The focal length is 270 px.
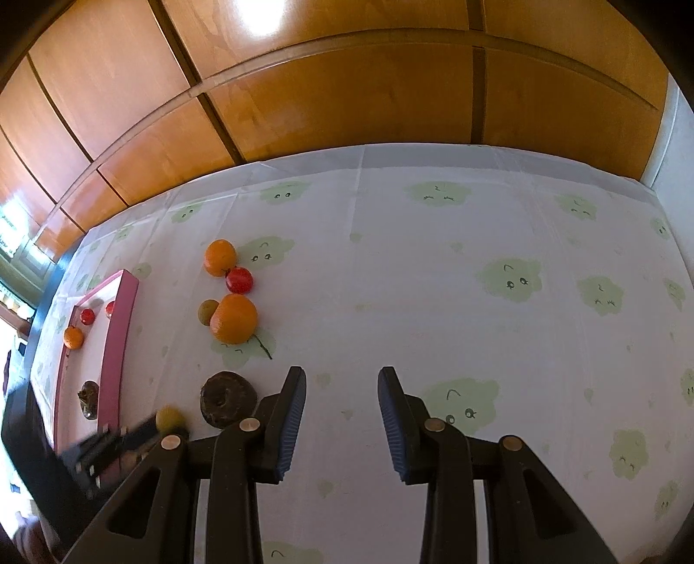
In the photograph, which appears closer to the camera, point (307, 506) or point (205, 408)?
point (307, 506)

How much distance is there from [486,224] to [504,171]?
105mm

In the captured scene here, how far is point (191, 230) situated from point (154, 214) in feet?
0.525

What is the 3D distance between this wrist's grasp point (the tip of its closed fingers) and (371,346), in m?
0.064

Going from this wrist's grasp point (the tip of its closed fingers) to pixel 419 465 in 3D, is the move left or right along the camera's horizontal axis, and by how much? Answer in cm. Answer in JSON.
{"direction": "right", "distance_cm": 2.1}

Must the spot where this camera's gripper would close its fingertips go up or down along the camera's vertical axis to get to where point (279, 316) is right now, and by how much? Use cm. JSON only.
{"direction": "up", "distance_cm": 2.5}

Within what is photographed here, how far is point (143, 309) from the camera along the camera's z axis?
0.857ft

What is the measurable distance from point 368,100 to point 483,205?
20.3 centimetres

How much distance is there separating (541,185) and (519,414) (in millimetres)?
260

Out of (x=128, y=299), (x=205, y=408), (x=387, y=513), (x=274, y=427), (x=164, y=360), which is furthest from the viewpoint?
(x=128, y=299)

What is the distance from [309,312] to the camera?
21.5 cm

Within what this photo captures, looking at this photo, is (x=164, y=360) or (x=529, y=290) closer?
(x=529, y=290)

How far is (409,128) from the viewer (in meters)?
0.302

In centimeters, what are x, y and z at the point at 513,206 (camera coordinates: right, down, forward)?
(17.7, -10.0, 22.1)

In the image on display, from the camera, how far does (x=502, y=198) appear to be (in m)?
0.229

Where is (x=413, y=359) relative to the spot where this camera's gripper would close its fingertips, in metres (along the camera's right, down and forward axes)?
(0.049, 0.002, 0.049)

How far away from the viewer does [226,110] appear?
0.295m

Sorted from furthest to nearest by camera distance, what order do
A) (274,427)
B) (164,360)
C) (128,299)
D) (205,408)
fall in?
1. (128,299)
2. (164,360)
3. (205,408)
4. (274,427)

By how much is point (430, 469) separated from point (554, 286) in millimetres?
203

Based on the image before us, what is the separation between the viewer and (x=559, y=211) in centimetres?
20.7

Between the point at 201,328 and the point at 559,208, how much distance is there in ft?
1.311

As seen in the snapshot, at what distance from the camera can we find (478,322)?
7.07 inches

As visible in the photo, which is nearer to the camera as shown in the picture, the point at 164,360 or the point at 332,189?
the point at 164,360

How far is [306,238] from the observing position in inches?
9.97

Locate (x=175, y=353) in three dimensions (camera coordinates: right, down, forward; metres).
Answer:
(-0.163, 0.049, 0.222)

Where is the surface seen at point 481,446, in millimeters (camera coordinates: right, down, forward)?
(46, 47, 70)

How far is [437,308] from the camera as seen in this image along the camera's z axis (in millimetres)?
192
